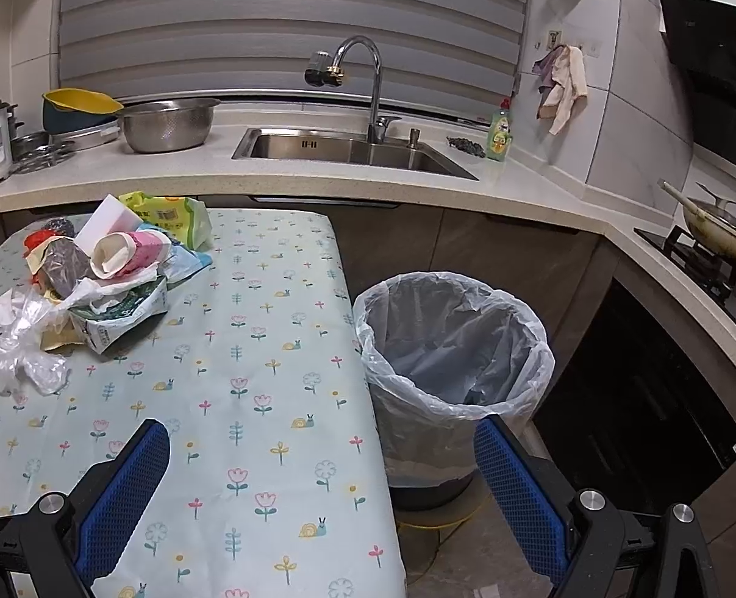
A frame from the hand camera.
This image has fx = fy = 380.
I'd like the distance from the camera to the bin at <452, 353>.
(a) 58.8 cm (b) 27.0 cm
a

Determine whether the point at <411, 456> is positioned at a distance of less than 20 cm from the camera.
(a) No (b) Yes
a

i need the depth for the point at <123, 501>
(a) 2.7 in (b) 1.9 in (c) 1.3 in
a

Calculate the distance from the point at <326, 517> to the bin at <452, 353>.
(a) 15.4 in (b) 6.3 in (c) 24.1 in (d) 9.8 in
a

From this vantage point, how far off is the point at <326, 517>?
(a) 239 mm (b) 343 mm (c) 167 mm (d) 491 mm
a

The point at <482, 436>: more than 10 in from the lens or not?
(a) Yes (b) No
b

